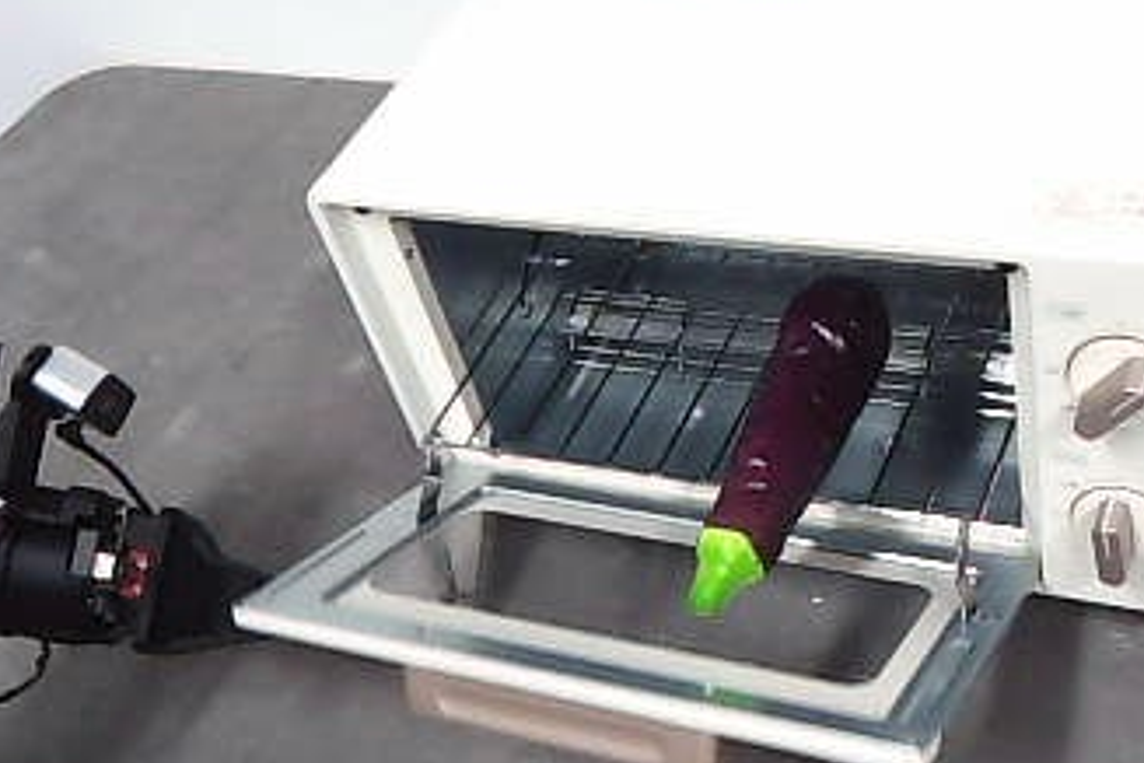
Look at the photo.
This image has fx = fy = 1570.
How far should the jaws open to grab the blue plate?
I'd need a view that shows the blue plate, and this one doesn't.
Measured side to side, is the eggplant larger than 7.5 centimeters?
no
